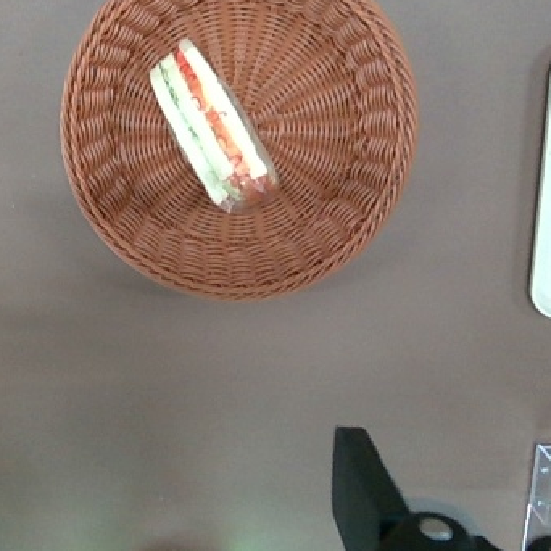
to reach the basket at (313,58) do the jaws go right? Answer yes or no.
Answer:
Yes.
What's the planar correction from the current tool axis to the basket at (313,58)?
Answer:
Right 11.1 cm, up 14.0 cm.
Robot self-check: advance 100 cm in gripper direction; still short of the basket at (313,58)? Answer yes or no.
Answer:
No.
